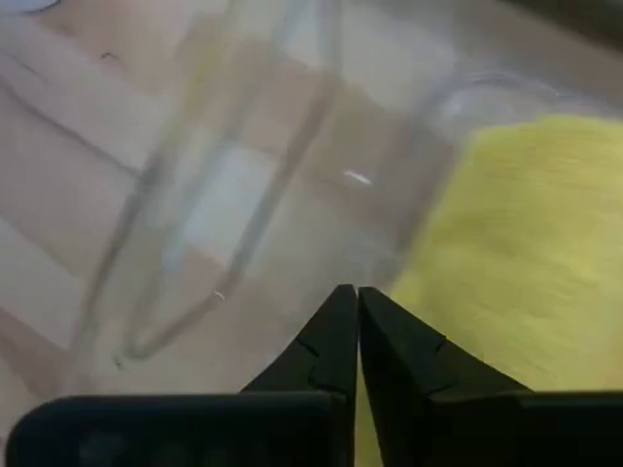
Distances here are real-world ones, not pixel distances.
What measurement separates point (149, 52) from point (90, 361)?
0.464 ft

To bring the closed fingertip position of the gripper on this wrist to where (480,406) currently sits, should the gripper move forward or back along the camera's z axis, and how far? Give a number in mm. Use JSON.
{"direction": "back", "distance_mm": 69}

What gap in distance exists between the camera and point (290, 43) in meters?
0.17

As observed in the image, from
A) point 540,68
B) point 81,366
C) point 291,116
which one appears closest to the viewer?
point 540,68

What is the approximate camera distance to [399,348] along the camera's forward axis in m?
0.07

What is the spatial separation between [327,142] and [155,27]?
96 millimetres

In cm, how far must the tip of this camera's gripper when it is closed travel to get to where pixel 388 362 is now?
3.7

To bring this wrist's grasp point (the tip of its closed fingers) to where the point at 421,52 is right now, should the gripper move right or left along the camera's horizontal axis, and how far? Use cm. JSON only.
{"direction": "right", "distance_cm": 2.6}

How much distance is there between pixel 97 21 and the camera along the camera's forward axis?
0.642 ft

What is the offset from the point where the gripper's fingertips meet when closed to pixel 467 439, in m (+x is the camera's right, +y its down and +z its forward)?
(0.002, 0.004, -0.065)

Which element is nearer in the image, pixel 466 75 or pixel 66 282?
pixel 466 75

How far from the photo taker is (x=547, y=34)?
14.3 cm

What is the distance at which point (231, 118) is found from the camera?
176 millimetres

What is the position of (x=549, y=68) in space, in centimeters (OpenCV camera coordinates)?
(8.3, -5.8, 14.2)

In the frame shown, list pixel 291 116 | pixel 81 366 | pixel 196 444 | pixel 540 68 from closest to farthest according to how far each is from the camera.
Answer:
pixel 196 444 < pixel 540 68 < pixel 291 116 < pixel 81 366

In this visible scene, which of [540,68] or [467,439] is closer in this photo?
[467,439]

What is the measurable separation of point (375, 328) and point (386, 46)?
0.12 metres

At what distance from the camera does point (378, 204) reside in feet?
0.52

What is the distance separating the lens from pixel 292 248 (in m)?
0.17

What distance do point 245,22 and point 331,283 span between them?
113mm

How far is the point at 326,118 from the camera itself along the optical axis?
6.50 inches

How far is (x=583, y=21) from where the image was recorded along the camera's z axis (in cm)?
13.8

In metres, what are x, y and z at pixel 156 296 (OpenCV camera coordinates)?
(-0.067, 0.027, 0.185)

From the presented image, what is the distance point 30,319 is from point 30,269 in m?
0.02

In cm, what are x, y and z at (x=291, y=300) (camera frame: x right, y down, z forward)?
(-0.8, 2.6, 16.8)

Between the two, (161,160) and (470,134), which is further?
(161,160)

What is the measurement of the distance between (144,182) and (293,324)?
0.09m
